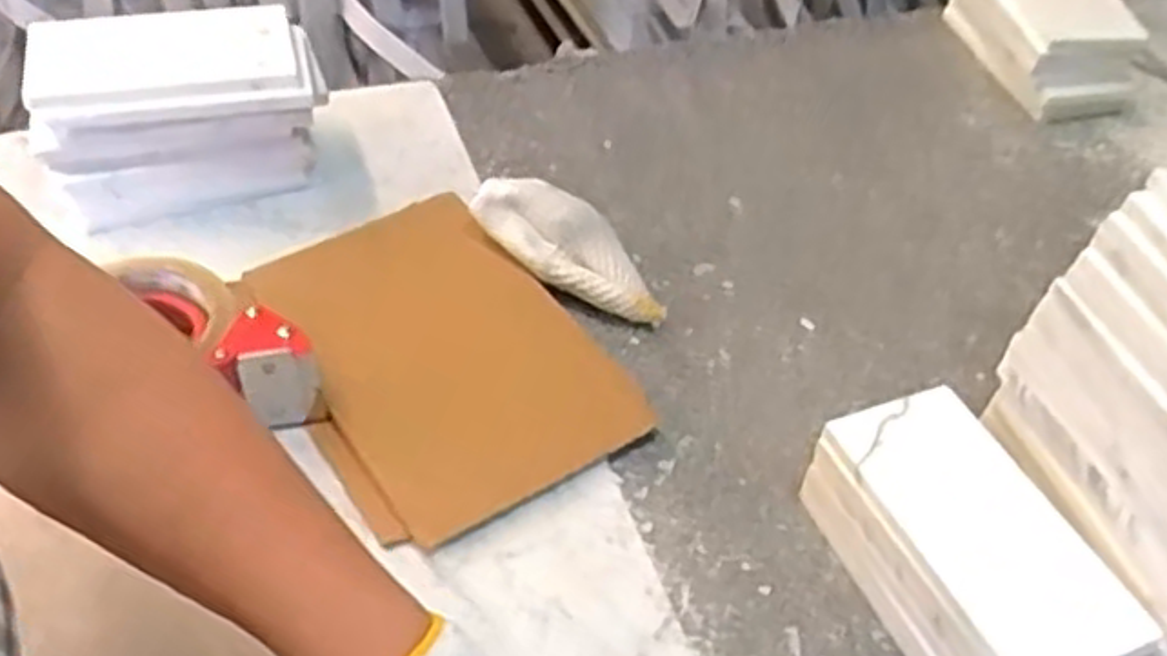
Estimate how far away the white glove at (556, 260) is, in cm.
62.8
